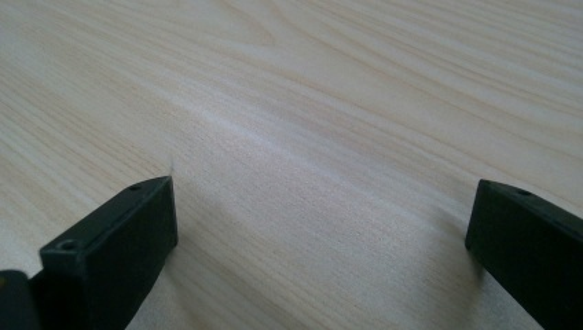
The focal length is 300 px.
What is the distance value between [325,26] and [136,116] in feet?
0.310

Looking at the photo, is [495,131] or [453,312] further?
[495,131]

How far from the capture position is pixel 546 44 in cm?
13.7

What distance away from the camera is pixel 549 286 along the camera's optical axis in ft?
0.201

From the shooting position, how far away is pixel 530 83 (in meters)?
0.127

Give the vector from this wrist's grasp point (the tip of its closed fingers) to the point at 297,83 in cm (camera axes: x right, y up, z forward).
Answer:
(-0.6, 4.1, 1.5)

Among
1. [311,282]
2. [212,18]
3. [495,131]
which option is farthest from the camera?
[212,18]

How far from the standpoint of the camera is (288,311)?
8.8 cm

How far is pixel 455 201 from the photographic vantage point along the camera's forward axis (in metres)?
0.103

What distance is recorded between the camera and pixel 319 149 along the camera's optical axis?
0.370ft

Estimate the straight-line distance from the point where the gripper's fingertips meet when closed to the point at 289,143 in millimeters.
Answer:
17

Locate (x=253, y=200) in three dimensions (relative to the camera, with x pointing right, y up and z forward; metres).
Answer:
(-0.013, -0.012, 0.104)

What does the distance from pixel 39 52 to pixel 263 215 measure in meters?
0.130

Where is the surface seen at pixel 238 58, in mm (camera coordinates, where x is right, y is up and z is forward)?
(-24, 48, 134)

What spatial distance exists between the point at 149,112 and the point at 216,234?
5.9 centimetres

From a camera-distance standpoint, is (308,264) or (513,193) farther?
(308,264)

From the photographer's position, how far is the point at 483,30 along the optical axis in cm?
14.2

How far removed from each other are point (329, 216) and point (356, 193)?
0.043 ft

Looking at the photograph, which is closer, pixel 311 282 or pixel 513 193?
pixel 513 193

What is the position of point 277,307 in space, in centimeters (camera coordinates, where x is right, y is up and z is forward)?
(-0.4, -4.2, 8.9)

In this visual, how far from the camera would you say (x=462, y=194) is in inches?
4.10

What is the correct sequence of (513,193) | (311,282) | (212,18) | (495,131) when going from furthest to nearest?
1. (212,18)
2. (495,131)
3. (311,282)
4. (513,193)

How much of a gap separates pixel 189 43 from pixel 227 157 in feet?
0.212

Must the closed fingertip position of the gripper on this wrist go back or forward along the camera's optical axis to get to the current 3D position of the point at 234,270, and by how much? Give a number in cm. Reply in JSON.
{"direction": "back", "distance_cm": 1.9}

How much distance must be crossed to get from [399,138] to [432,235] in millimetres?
38

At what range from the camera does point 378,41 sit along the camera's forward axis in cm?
13.9

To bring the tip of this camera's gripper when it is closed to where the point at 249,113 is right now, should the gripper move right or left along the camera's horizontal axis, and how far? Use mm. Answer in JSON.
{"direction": "left", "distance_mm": 26}
